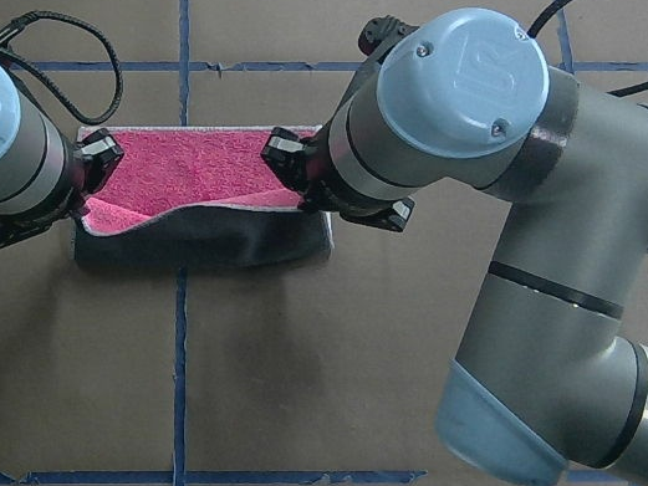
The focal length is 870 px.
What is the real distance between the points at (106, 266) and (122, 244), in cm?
3.3
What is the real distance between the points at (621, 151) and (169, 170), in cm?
46.6
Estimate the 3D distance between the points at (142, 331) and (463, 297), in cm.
30.2
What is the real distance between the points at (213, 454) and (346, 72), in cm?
40.0
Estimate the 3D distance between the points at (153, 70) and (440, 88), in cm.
49.6
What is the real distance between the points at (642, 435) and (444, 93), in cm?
21.2
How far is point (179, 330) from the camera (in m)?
0.800
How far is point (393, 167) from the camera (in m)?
0.510
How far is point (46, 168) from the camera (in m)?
0.552
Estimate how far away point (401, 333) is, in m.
0.803
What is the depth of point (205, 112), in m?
0.880
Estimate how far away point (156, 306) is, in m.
0.811
